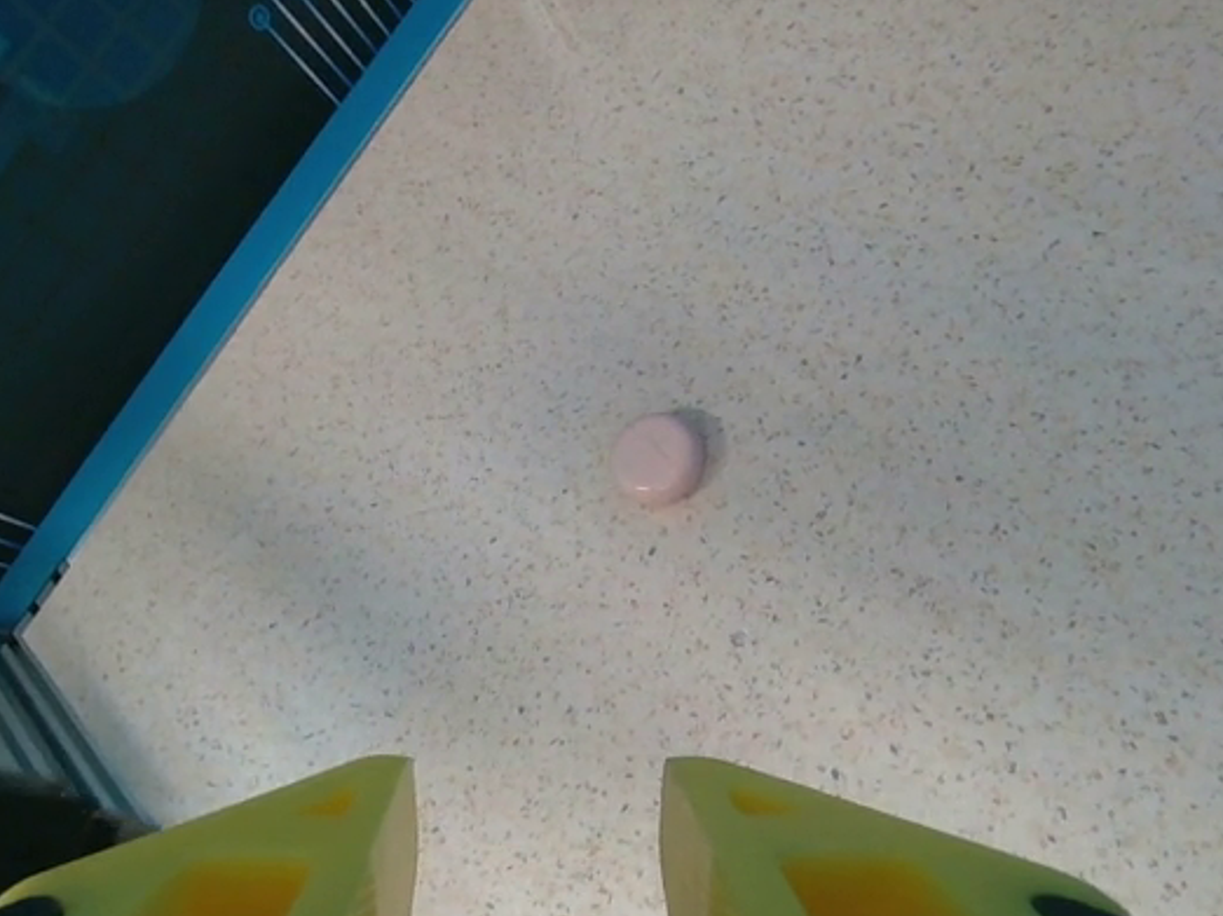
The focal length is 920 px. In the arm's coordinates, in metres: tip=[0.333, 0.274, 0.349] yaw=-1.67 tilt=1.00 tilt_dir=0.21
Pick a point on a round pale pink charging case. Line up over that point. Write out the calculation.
Round pale pink charging case: pixel (659, 458)
Where the gripper would land: (904, 889)
Offset right in the image: about -0.079 m
Offset up in the image: about 0.201 m
Image right, in the arm's axes = (cos(yaw), sin(yaw)) = (cos(-1.67), sin(-1.67)) = (-0.099, -0.995)
Image up, in the arm's axes = (-sin(yaw), cos(yaw)) = (0.995, -0.099)
Move = offset right * image right + offset up * image up = -0.079 * (-0.099, -0.995) + 0.201 * (0.995, -0.099) = (0.208, 0.059) m
Target = tip + move = (0.333, 0.274) + (0.208, 0.059) = (0.541, 0.333) m
Distance to move = sqrt(0.208^2 + 0.059^2) = 0.216 m
Lined up to begin with (within 0.02 m)? 0.216 >= 0.02, so no
